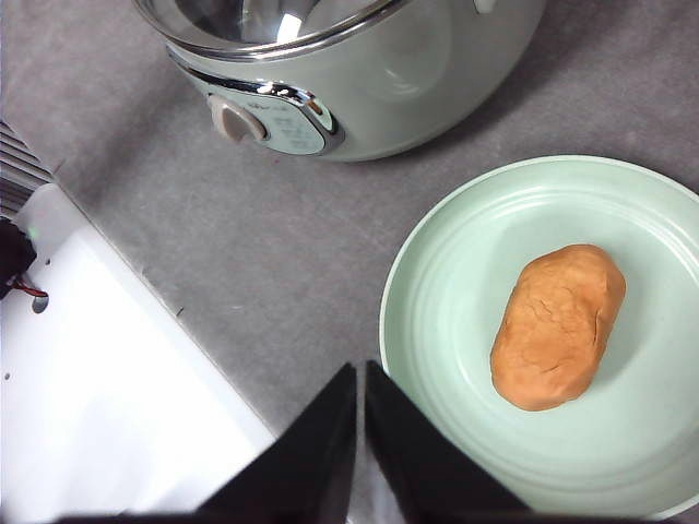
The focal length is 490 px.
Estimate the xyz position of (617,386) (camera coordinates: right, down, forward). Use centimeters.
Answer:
(14.0, 6.9, 26.9)

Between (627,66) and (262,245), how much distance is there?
0.905 feet

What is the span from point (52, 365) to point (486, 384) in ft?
1.178

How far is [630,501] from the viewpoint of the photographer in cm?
24.3

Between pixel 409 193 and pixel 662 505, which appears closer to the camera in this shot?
pixel 662 505

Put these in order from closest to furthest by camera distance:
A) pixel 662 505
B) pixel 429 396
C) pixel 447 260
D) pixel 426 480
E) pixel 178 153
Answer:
pixel 426 480
pixel 662 505
pixel 429 396
pixel 447 260
pixel 178 153

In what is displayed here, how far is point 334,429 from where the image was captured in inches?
3.53

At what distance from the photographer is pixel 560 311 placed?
9.43 inches

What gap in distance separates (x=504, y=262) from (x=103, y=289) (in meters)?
0.330

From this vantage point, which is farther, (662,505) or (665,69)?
(665,69)

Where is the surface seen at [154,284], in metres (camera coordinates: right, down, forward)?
(-0.167, 0.019, 0.405)

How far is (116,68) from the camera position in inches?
19.26

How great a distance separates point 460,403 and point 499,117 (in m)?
0.191

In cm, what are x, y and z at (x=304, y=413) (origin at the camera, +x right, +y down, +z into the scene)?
(-1.1, 3.0, 9.7)

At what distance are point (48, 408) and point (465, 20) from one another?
0.427m

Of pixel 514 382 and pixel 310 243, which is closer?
pixel 514 382

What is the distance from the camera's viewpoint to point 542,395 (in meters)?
0.243

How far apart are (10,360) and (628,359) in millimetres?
489

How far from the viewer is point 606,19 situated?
0.327 m

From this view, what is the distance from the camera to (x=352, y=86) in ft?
0.849

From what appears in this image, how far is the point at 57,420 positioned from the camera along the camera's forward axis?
0.404 metres

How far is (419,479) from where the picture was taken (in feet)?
0.242

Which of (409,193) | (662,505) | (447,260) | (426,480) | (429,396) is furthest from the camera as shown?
(409,193)
